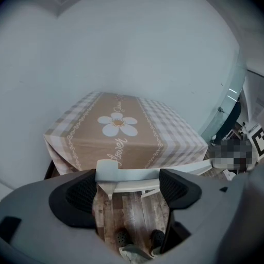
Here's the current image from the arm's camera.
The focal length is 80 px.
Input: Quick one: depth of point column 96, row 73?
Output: about 57.7 cm
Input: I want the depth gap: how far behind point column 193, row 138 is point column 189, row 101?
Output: about 54.7 cm
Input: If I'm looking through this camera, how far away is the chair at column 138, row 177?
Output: about 9.9 cm
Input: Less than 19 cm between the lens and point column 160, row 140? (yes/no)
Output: no
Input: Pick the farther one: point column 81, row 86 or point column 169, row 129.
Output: point column 81, row 86
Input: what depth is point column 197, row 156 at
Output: about 42.6 cm
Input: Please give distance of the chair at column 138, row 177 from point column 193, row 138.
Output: about 41.9 cm
